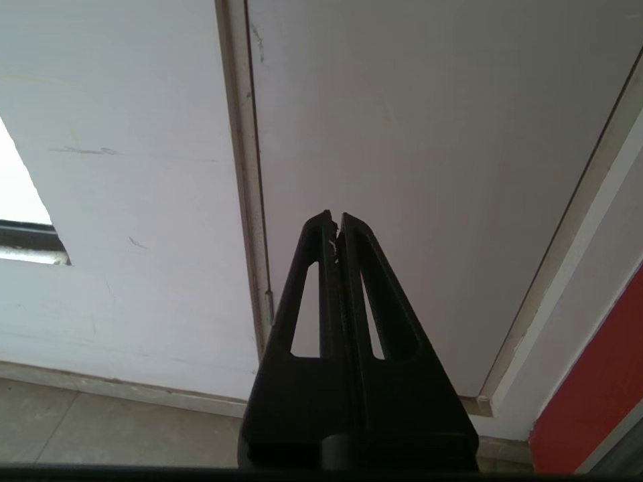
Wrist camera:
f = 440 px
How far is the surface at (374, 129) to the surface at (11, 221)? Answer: About 0.827 m, straight-line.
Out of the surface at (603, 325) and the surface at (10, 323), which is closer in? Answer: The nearer one is the surface at (603, 325).
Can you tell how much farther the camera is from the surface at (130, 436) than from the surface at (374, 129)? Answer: About 0.463 m further away.
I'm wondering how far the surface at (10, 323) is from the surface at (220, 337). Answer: That's roughly 0.575 m.
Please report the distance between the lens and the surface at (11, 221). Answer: Roughly 0.932 m from the viewpoint.
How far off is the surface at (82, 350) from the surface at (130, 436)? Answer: Approximately 0.267 m.
